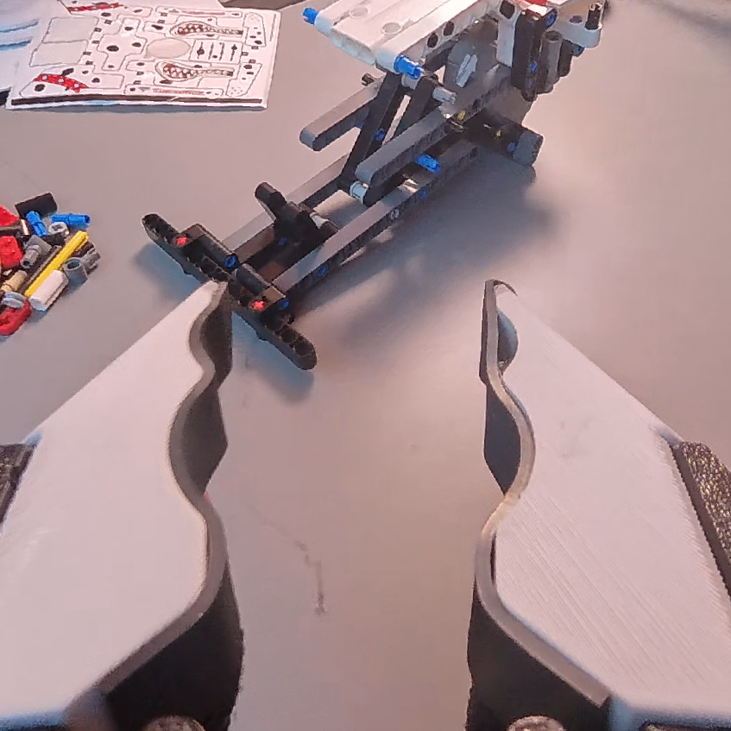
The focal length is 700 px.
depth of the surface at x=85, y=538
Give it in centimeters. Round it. 8 centimeters.
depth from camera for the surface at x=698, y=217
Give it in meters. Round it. 0.30 meters.
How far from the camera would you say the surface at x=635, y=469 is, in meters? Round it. 0.09 meters.
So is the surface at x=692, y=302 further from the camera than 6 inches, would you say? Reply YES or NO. YES.
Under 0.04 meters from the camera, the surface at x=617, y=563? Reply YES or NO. NO.
